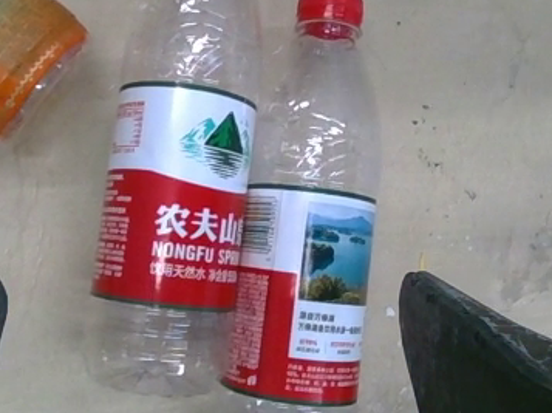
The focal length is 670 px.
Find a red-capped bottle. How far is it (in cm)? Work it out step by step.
Position in the image: (183, 129)
Opposite edges: (115, 129), (251, 147)
Span in the image = √((251 − 115)² + (147 − 129)²) = 137 px
True span ≈ 5.8 cm
Distance from the camera = focal length × true span ÷ span in the image = 670 × 5.8 ÷ 137 = 28.4 cm
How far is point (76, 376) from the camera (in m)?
0.311
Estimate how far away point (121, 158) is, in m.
0.280
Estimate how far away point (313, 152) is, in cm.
29.5
